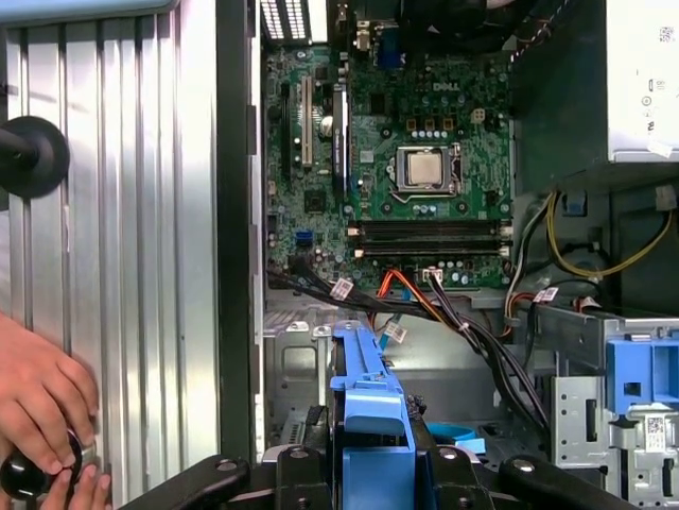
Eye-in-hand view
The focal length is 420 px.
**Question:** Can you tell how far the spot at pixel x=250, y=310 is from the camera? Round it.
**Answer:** About 10 in

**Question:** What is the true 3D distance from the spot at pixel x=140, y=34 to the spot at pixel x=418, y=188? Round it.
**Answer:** About 13 in

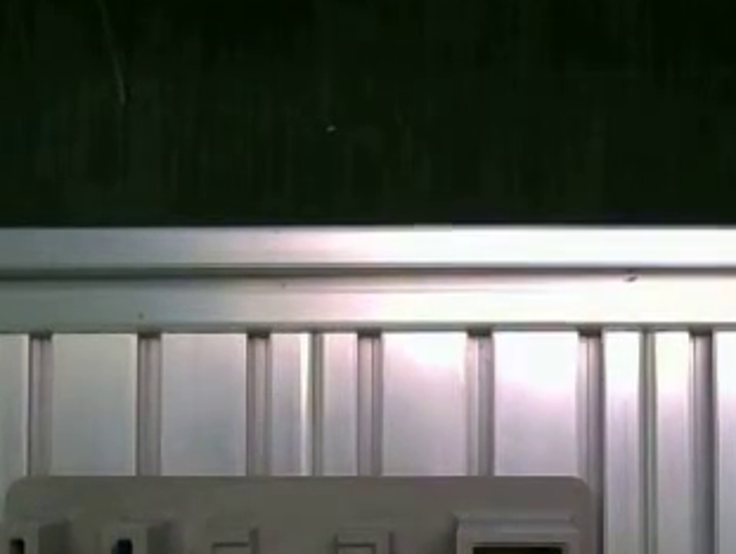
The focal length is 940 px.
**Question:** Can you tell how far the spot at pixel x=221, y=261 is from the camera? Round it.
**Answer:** About 14 in

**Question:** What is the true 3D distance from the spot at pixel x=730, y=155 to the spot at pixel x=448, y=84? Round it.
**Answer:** About 14 in

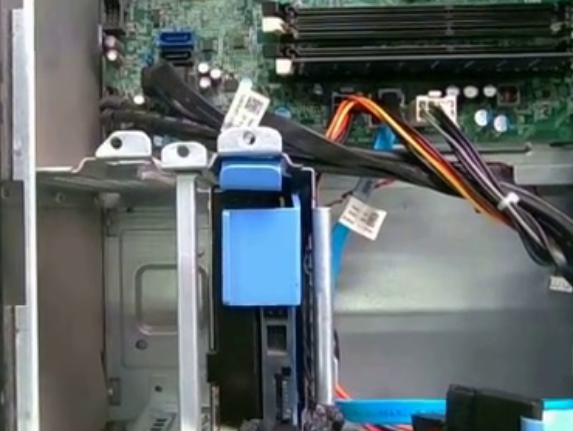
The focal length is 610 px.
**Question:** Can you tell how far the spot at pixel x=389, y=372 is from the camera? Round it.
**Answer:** About 13 in

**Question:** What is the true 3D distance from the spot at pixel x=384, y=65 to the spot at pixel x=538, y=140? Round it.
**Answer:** About 4 in

